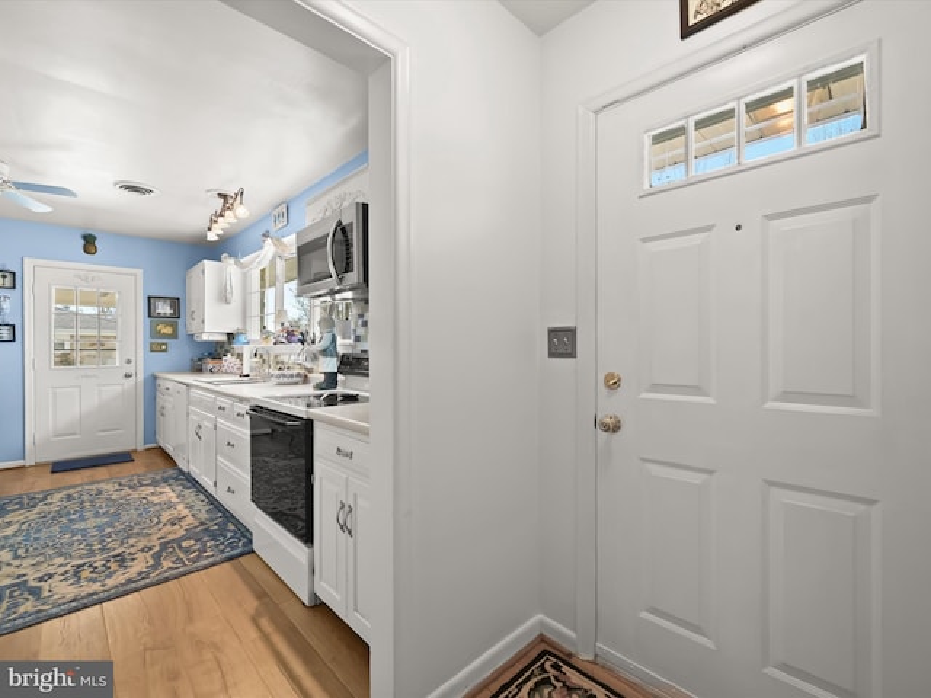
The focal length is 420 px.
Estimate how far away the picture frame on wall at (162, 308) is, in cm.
510.2
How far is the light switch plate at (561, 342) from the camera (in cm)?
164.6
